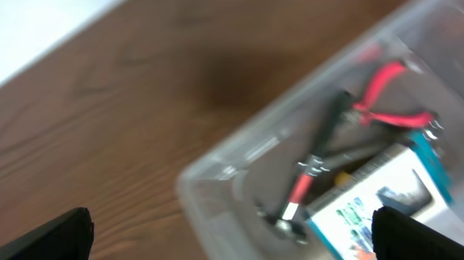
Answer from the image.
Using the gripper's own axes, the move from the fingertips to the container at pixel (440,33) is 24cm to the right, 4cm up and 27cm forward.
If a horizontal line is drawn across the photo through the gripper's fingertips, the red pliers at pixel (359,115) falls above it.
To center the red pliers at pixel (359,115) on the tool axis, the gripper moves 14cm to the right and 5cm down.
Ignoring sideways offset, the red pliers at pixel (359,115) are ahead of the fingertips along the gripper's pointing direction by 22cm.
